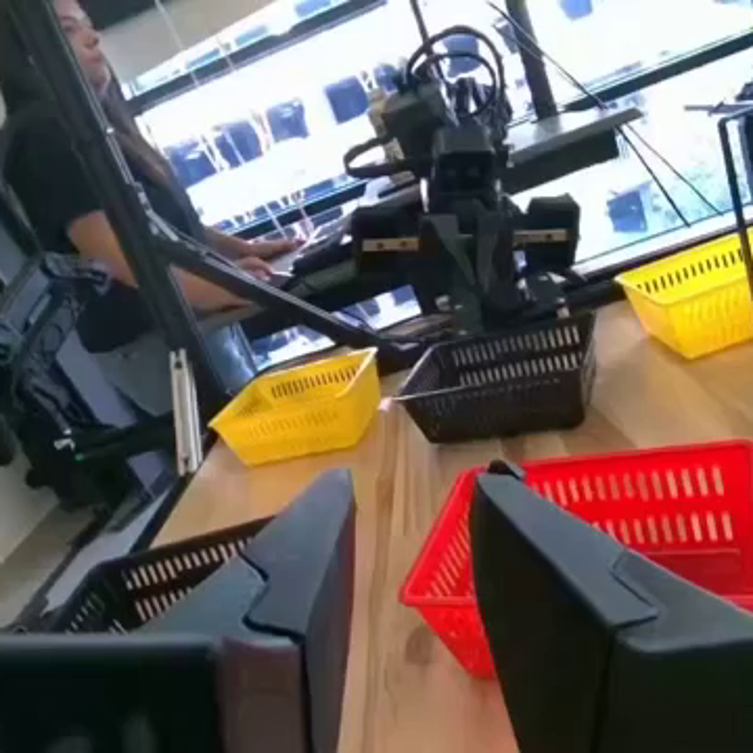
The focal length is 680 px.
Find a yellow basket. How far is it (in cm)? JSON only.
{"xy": [300, 415], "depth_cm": 62.5}
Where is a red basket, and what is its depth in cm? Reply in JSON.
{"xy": [676, 498], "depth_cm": 34.8}
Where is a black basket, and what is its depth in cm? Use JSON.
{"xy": [494, 385], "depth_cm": 51.8}
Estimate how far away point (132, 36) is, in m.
3.331
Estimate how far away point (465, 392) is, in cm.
52.8
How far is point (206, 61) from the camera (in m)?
3.186
